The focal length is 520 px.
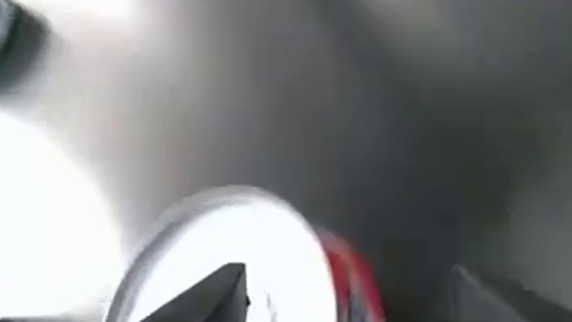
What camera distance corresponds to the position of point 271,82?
222mm

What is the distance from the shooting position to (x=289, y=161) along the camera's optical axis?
0.198 m

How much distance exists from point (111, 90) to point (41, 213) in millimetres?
76

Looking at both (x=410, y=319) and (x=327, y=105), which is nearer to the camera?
(x=410, y=319)

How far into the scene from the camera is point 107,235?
0.241m

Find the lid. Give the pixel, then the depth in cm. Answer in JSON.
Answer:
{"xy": [271, 305], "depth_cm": 12.5}

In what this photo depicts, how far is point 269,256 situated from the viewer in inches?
5.14

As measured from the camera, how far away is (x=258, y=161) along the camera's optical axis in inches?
8.14

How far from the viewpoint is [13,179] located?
1.032 feet

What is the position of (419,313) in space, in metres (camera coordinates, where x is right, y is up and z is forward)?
(0.038, -0.044, 0.145)

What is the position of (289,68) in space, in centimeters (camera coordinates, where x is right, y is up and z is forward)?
(0.2, 3.8, 22.0)

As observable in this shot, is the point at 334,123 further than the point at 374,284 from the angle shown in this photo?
Yes

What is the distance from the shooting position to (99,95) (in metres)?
0.299

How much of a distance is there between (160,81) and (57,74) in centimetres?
10.8

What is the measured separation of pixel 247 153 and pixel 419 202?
0.258 ft

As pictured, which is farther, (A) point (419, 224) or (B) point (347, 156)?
(B) point (347, 156)

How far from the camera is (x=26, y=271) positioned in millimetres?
267

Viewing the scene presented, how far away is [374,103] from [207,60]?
0.331ft
